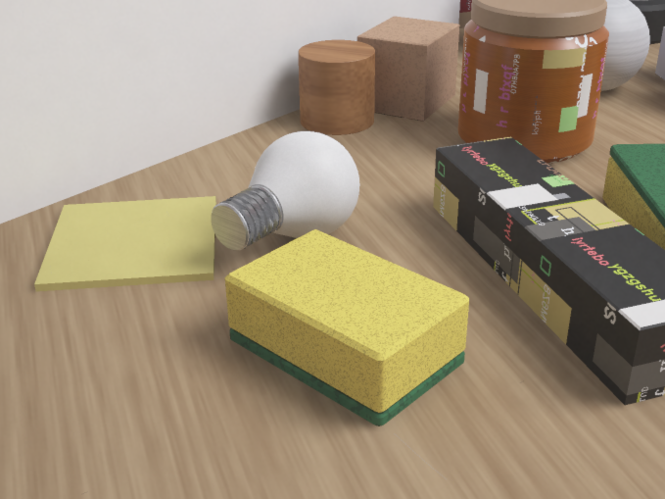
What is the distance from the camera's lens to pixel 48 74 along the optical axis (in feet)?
1.56

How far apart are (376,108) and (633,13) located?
0.646 feet

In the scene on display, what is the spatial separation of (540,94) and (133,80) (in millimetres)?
246

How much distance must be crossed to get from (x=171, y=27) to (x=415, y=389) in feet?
0.98

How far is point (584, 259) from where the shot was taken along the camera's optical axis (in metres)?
0.37

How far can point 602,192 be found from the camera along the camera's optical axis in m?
0.51

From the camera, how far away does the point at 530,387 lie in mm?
351

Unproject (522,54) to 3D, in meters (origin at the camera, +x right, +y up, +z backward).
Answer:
(0.112, 0.115, -0.506)

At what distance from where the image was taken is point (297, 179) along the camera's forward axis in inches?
16.75

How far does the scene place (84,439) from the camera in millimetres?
327

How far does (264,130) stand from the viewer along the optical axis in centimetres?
59.9

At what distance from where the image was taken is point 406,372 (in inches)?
13.00

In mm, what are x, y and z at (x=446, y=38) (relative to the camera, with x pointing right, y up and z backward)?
(81, 150, -611)

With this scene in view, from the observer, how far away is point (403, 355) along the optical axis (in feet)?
1.06

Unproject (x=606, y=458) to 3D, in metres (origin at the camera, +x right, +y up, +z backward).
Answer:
(0.101, -0.077, -0.315)

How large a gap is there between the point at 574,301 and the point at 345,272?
0.10 metres

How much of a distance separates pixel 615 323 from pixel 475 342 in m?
0.07
